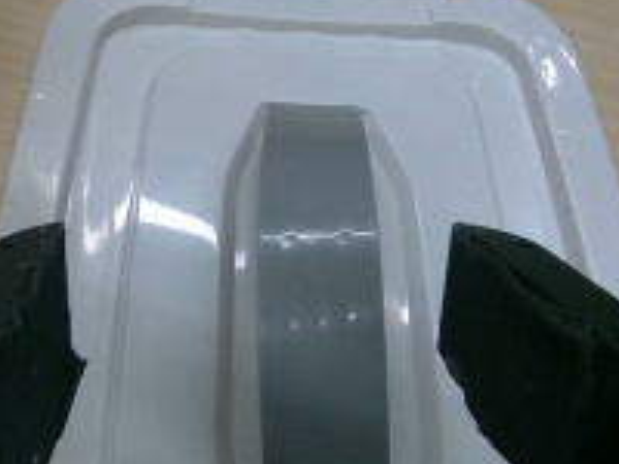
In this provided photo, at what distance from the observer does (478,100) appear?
0.220 meters

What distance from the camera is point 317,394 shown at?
5.15 inches

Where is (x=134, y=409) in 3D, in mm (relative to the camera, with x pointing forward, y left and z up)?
(155, 41, -42)

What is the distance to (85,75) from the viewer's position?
193 mm

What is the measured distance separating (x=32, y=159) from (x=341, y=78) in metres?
0.098

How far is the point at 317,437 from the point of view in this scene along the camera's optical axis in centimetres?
13.0

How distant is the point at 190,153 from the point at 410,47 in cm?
8.3

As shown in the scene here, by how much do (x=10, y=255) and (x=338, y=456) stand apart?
0.076m

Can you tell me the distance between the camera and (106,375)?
0.157 m

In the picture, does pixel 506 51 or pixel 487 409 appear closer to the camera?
pixel 487 409

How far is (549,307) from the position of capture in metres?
0.081

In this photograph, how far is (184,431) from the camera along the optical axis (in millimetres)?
155

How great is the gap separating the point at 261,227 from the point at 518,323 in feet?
0.222

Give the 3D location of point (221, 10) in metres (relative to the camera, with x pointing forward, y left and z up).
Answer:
(0.214, 0.029, 0.071)

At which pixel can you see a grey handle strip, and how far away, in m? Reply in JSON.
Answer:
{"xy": [323, 332], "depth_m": 0.134}

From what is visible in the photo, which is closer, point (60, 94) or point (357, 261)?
point (357, 261)

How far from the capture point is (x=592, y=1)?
25.6 cm

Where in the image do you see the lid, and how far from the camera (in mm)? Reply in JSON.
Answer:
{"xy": [345, 258], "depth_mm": 140}

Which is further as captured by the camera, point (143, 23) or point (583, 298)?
point (143, 23)
